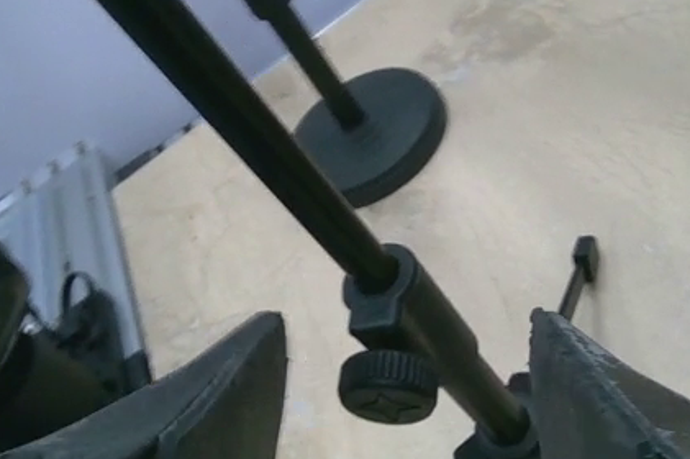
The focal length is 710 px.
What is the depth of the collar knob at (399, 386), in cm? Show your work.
Physical size ≈ 2.2 cm
Edges: (338, 386), (438, 386)
Size in the image = 438 - 338 = 100 px
Depth = focal length · physical size / size in the image = 710 · 2.2 / 100 = 15.6 cm
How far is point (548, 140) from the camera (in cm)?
38.7
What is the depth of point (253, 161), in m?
0.13
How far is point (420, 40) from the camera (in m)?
0.50
